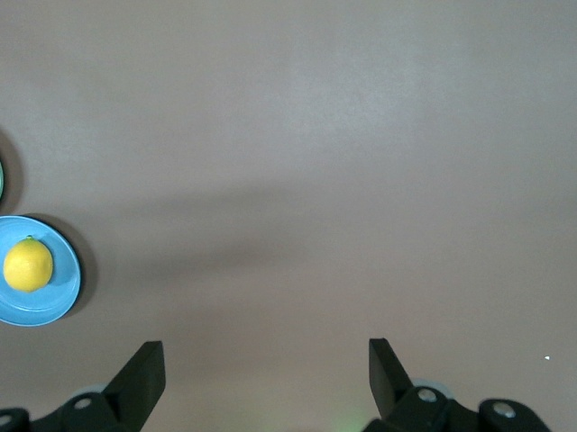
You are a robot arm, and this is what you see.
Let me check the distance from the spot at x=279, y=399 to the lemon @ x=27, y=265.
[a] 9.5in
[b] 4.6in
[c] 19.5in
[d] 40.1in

[c]

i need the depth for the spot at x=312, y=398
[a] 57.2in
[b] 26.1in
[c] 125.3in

[b]

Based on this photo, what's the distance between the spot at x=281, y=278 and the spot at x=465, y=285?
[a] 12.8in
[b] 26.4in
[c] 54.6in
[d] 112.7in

[a]

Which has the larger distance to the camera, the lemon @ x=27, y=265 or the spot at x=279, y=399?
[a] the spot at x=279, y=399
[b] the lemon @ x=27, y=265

[a]

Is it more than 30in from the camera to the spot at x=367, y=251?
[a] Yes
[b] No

[b]

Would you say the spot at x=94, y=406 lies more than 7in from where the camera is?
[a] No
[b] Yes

[a]

